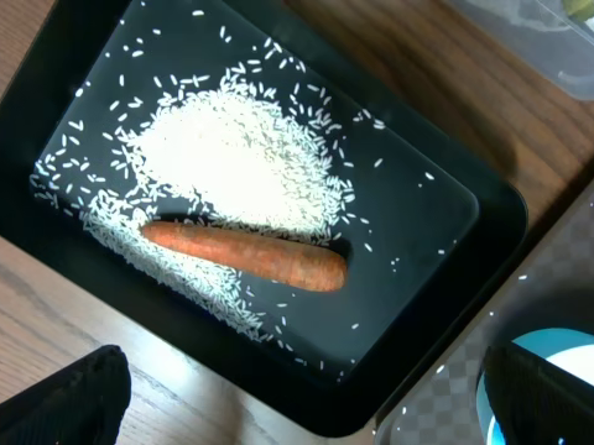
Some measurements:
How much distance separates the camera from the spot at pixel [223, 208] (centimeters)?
~25.5 cm
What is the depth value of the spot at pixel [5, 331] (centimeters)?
~27.8 cm
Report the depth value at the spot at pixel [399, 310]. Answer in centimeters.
~26.9 cm
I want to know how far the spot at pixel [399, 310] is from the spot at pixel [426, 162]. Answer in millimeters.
~100 mm
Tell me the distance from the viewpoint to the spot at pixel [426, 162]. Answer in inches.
~9.8 in
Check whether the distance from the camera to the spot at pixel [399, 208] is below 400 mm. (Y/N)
Y
